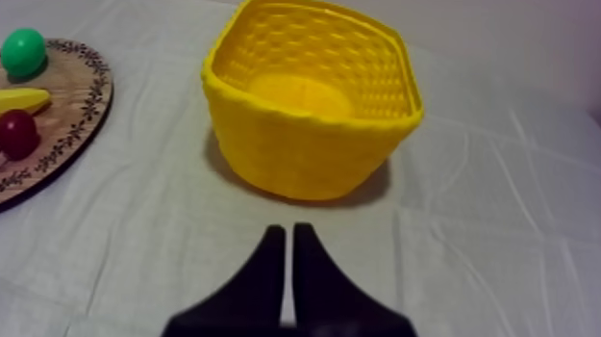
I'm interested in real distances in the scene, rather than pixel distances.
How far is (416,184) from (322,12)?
21.9 centimetres

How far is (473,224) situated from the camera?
35.4 cm

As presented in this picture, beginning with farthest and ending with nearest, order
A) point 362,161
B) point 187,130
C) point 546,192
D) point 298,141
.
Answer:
point 546,192
point 187,130
point 362,161
point 298,141

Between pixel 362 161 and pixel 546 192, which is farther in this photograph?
pixel 546 192

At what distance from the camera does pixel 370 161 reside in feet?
0.962

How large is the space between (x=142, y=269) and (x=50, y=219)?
0.100 metres

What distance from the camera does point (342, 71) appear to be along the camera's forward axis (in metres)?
0.442

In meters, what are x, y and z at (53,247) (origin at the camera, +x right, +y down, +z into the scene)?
(-0.200, 0.064, 0.250)

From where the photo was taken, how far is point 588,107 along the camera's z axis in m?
0.627

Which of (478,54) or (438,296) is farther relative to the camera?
(478,54)

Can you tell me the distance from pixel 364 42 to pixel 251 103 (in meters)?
0.220

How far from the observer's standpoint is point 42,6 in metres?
0.506

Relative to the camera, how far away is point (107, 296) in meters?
0.238

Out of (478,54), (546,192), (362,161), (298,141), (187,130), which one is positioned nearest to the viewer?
(298,141)

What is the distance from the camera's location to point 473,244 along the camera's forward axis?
0.338 m

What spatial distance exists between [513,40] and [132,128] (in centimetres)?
62.9

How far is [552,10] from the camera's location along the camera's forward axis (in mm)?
518

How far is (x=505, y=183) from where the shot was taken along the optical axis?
40.8 centimetres

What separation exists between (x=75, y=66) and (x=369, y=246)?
0.401 m

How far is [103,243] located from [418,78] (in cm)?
46.5

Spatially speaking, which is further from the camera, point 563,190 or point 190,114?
point 563,190

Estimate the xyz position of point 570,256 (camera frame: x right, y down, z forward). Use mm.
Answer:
(319, 104, 349)

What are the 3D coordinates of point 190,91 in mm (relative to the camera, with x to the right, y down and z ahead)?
(-125, -87, 408)
